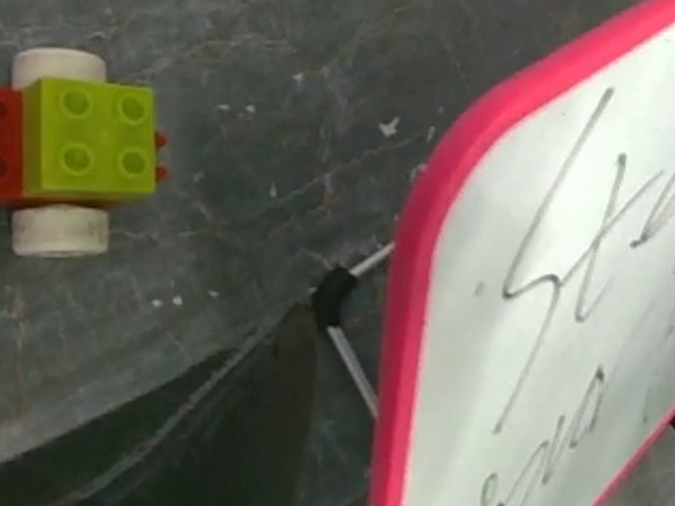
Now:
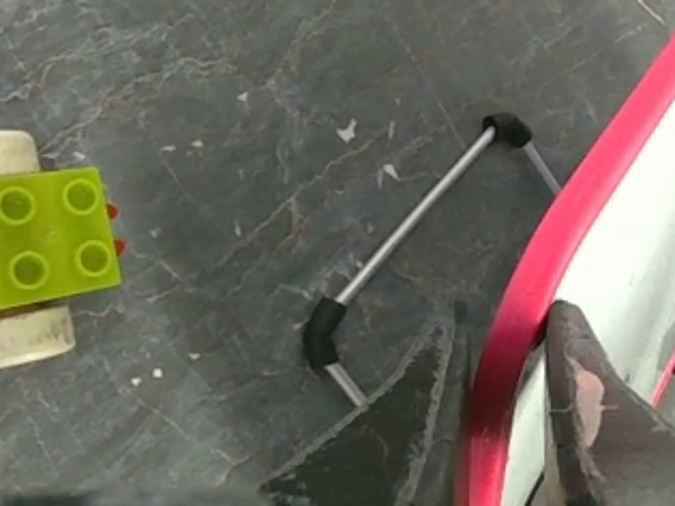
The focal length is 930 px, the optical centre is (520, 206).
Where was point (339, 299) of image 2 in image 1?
[353, 271]
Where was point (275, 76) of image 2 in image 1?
[330, 64]
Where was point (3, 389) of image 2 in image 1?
[39, 280]
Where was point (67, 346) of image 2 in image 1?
[100, 247]
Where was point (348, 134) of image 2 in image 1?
[389, 129]
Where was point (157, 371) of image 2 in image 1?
[177, 299]
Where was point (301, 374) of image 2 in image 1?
[308, 332]
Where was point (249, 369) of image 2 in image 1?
[261, 318]
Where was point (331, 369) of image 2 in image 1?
[331, 332]
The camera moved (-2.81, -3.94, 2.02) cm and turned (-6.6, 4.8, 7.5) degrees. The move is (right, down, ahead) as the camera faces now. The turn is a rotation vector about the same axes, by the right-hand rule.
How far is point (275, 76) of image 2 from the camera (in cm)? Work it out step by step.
In image 1: (330, 64)
Lens distortion: small
With the camera's turn undone = (330, 64) rotated by (6.6, -4.8, -7.5) degrees = (217, -19)
Disparity in y = -19 - 76 = -95 px
Pixels from centre = -19 - 206 = -225 px
Depth = (focal length * move down - pixels from centre * move ahead) / disparity = (930 * (-3.94) - (-225) * 2.02) / (-95) = (-3664.2 - (-454.5)) / (-95) = -3209.7 / (-95) = 33.8 cm
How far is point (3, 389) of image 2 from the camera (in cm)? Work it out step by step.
In image 1: (39, 280)
Lens distortion: small
With the camera's turn undone = (39, 280) rotated by (6.6, -4.8, -7.5) degrees = (-53, 244)
Disparity in y = 244 - 389 = -145 px
Pixels from centre = 244 - 206 = 38 px
Depth = (focal length * move down - pixels from centre * move ahead) / disparity = (930 * (-3.94) - 38 * 2.02) / (-145) = (-3664.2 - 76.76) / (-145) = -3740.96 / (-145) = 25.8 cm
